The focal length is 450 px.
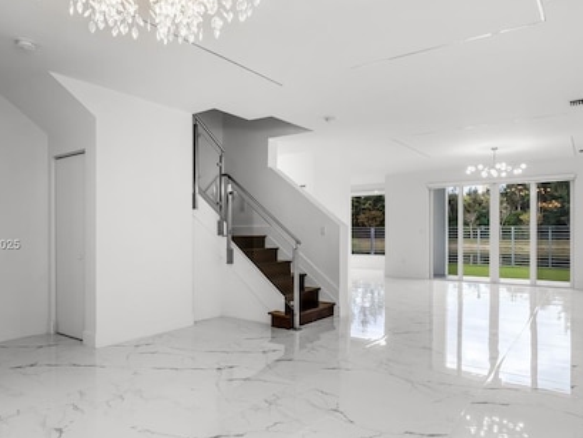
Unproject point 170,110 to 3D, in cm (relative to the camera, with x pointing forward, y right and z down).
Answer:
(558, -147, -131)

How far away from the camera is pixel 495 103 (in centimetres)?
547

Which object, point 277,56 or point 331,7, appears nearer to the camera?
point 331,7

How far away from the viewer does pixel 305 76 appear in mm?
4548

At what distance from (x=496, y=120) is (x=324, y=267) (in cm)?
318

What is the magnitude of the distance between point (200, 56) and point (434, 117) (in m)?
3.45

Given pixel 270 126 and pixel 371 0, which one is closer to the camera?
pixel 371 0

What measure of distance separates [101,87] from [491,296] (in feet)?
24.1

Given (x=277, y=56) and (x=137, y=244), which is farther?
(x=137, y=244)

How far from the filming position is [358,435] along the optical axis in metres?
2.60

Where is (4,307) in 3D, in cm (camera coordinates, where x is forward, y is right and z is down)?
(500, -320, 99)

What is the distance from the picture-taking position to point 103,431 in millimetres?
2675

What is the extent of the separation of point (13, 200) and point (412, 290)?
713cm

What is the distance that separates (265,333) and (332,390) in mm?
2081

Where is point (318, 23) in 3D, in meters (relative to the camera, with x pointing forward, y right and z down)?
(3.45, 0.20, -1.45)

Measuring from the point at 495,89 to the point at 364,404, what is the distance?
3.68 metres

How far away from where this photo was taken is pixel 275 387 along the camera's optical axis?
11.3 feet

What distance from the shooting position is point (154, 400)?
319 cm

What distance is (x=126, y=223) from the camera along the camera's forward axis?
5003mm

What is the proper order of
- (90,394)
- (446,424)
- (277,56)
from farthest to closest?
(277,56) > (90,394) > (446,424)

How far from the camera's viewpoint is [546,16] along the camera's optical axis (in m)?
3.33

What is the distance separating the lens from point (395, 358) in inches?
166

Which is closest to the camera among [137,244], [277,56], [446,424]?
[446,424]
